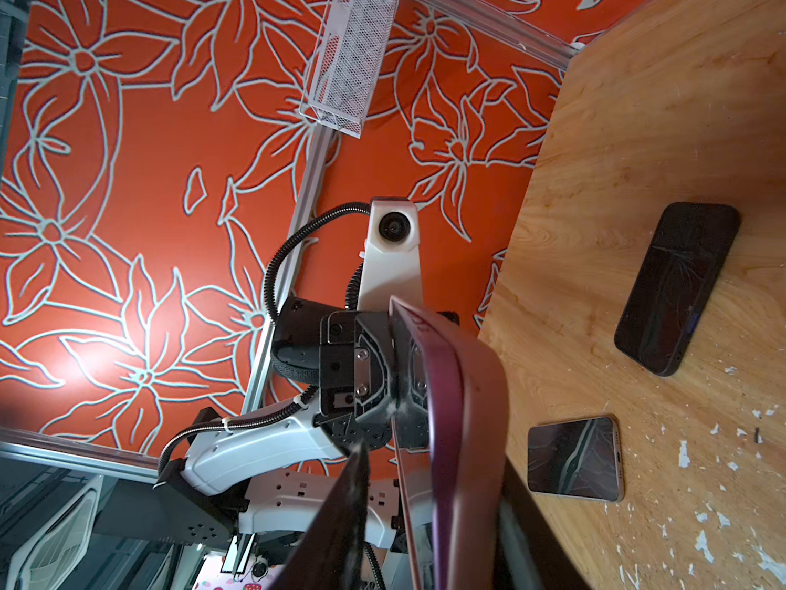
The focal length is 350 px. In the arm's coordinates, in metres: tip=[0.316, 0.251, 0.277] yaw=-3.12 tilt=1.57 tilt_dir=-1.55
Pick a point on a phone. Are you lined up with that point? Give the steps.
Phone: at (695, 231)
Spot straight below the gripper: right of the image
Gap right in the image ~ 0.060 m (as if seen from straight overhead; perspective puts the point's pixel left of the landing spot)
Gap up in the image ~ 0.233 m
Image right, in the arm's axes = (cos(yaw), sin(yaw)) = (cos(-3.12), sin(-3.12)) = (-1.000, -0.022)
Image up, in the arm's axes = (-sin(yaw), cos(yaw)) = (0.022, -1.000)
Move = gap right * image right + gap up * image up = 0.060 * (-1.000, -0.022) + 0.233 * (0.022, -1.000) = (-0.055, -0.234) m
Goal = tip + move = (0.316, 0.251) + (-0.055, -0.234) = (0.261, 0.017) m
Distance to move = sqrt((-0.055)**2 + (-0.234)**2) = 0.240 m
Lined up (within 0.02 m)? 0.240 >= 0.02, so no
